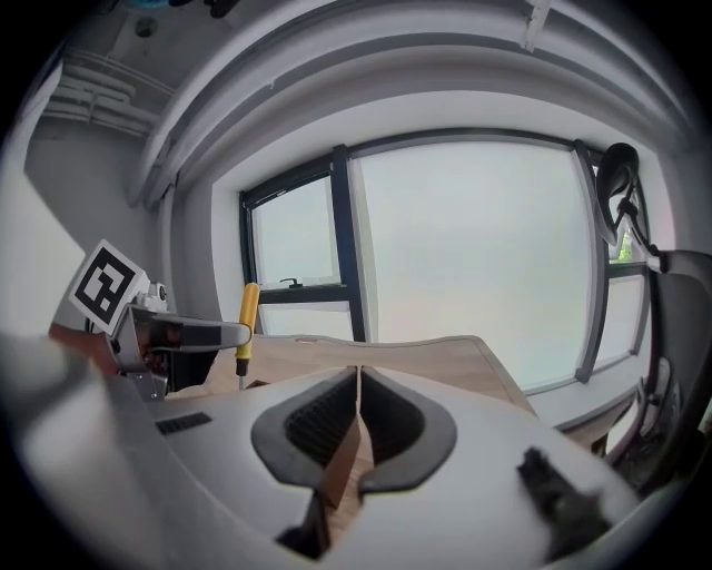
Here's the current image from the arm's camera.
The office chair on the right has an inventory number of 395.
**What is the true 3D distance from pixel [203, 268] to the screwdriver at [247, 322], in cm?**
Approximately 138.9 centimetres.

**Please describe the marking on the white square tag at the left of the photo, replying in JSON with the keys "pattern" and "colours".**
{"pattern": "blocky square fiducial marker", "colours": ["black", "white"]}

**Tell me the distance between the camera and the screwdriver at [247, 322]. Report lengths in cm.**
Approximately 17.4 centimetres.

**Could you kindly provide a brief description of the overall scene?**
The photo is a fisheye view of an indoor room with pale walls, exposed pipes near the ceiling and large, dark-framed windows. A gripper with black jaws occupies the foreground, with a wooden surface beyond it. Part of a dark office chair is visible on the right.

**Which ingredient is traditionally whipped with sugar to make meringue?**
Egg whites

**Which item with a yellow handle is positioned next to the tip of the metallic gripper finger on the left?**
A screwdriver is next to the tip of the metallic finger.

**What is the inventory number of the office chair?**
395

